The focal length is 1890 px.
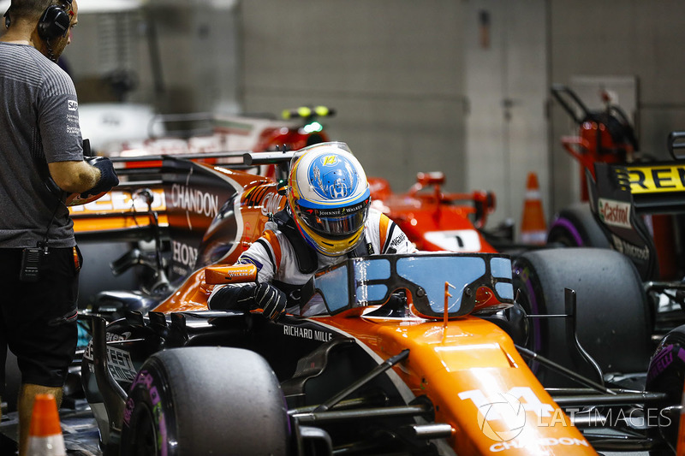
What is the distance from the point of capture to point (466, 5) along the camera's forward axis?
3047 centimetres

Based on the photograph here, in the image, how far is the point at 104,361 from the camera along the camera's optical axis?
774 cm

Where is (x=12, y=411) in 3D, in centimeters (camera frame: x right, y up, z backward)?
(-176, -98, -1011)

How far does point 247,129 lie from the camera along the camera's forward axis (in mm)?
22141

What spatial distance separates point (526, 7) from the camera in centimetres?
3047

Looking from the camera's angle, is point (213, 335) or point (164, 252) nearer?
point (213, 335)

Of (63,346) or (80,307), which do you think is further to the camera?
(80,307)

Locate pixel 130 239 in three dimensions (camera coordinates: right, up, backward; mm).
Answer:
(-1338, -76, -11953)

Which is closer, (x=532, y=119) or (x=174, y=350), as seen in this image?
(x=174, y=350)

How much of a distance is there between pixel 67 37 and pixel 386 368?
1.94 metres

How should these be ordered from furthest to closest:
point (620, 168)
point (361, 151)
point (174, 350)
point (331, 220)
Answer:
1. point (361, 151)
2. point (620, 168)
3. point (331, 220)
4. point (174, 350)

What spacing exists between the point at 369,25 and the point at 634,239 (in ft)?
60.7

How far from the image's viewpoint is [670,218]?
16141mm

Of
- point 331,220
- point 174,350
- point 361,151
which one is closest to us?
point 174,350

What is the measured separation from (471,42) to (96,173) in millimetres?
23903

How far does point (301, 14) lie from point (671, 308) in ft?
56.4

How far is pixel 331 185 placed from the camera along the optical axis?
754 cm

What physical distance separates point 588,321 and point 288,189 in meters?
2.28

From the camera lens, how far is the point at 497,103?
30.5 metres

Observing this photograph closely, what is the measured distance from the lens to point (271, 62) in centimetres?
2825

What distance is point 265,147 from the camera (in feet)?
67.8

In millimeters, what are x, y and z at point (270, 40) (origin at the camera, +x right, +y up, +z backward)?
(-1078, 2794, -28203)

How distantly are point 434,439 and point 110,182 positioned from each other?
1.88 metres
